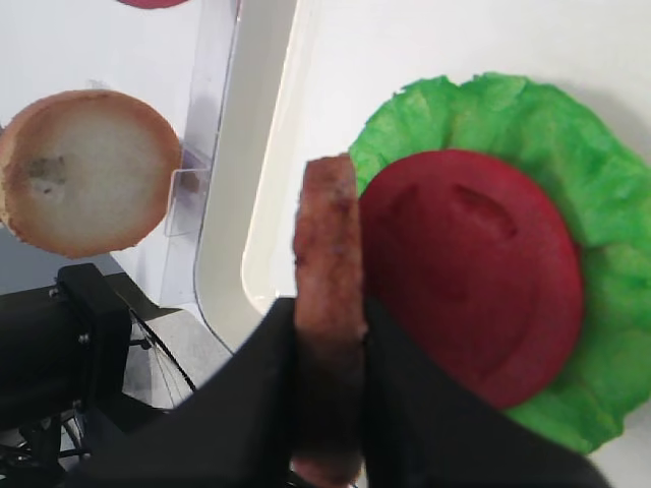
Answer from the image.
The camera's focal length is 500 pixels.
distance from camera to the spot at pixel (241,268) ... 11 in
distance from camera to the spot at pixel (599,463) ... 6 in
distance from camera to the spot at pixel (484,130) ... 6 in
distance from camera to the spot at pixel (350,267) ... 4 in
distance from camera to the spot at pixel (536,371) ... 5 in
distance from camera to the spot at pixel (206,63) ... 10 in
